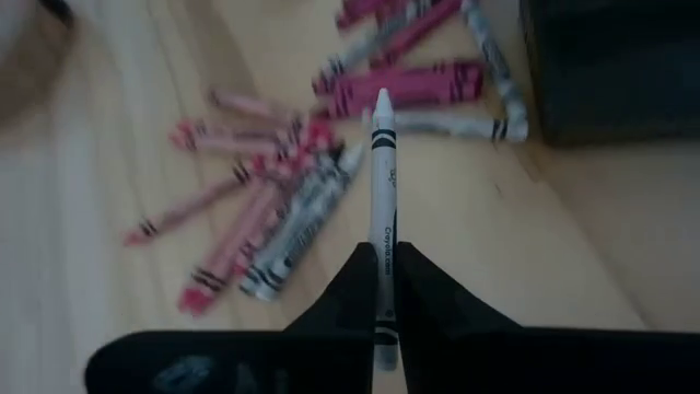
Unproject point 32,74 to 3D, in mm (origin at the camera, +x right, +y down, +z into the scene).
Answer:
(-226, -88, 248)

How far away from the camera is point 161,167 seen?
0.707 feet

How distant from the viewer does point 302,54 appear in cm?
22.2

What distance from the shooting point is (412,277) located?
0.081 metres

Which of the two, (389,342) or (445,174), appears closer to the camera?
(389,342)

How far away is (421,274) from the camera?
0.082m

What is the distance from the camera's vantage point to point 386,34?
8.24 inches

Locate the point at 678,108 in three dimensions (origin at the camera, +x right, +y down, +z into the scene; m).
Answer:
(0.148, -0.041, 0.159)

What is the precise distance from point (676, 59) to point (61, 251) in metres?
0.346

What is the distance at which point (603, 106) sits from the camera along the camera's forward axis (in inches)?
6.50

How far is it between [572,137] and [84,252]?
0.271 metres

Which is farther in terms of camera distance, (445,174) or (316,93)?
(316,93)

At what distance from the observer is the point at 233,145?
20.8 centimetres

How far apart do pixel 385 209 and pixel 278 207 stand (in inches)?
3.67

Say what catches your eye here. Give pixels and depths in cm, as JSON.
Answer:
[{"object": "bench", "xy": [569, 241], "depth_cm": 15.6}, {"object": "crayons", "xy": [287, 208], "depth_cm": 18.5}, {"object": "grey crayon", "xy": [382, 192], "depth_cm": 10.9}]

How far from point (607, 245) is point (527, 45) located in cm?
11.0

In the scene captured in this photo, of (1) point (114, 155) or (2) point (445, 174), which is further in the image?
(1) point (114, 155)

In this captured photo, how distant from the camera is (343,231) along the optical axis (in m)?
0.179
